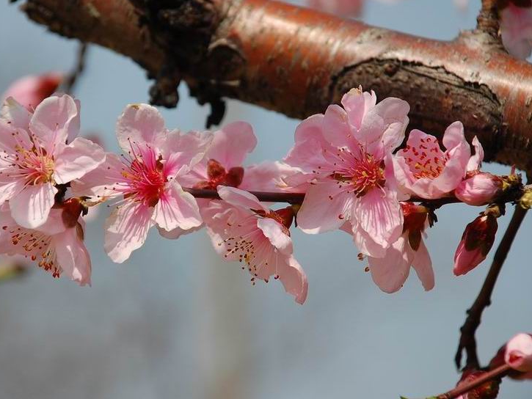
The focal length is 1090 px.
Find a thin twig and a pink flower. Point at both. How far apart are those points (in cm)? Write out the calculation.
Thin twig: at (486, 295), depth ≈ 25.9 cm
Pink flower: at (351, 169), depth ≈ 24.6 cm
Difference in the image plane ≈ 4.5 cm
Depth difference = 25.9 − 24.6 = 1.3 cm
Straight-line distance = √(difference in the image plane² + depth difference²) = √(4.5² + 1.3²) = 4.7 cm
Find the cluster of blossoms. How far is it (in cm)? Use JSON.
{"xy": [226, 191], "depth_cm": 23.7}
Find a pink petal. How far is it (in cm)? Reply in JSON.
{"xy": [127, 229], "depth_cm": 25.0}
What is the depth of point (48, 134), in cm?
25.2
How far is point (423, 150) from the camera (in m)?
0.242
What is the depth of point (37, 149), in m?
0.254
